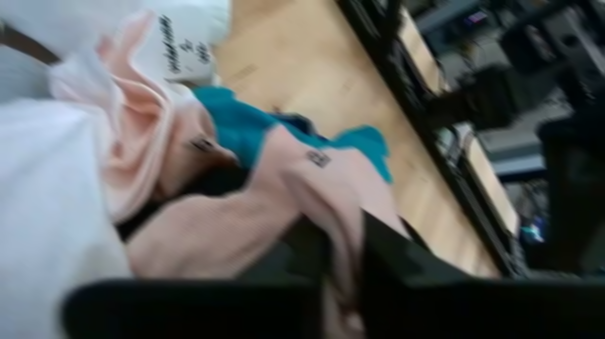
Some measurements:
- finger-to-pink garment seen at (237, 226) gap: 3cm
